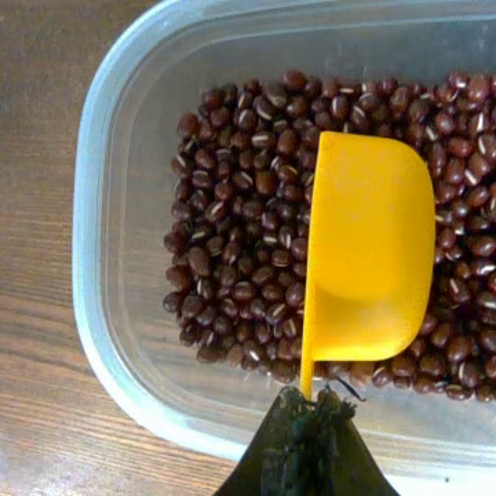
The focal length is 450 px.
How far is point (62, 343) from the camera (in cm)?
20.7
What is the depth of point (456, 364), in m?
0.13
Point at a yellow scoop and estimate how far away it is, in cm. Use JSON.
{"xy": [374, 229], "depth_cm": 10.4}
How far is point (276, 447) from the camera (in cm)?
6.7
